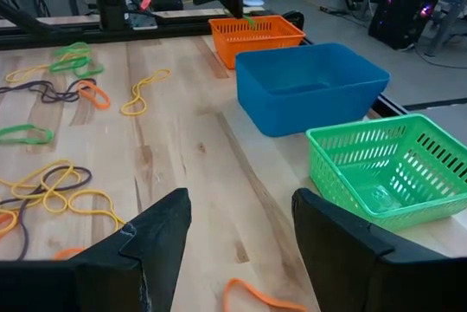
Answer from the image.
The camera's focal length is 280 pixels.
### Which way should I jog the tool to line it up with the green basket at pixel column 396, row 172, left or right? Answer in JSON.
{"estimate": "right"}

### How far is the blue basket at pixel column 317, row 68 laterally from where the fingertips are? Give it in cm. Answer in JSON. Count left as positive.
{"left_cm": -15.2}

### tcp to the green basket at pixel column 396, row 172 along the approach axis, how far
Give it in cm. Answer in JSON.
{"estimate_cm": 20.2}

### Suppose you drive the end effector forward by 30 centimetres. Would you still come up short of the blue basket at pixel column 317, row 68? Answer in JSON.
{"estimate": true}

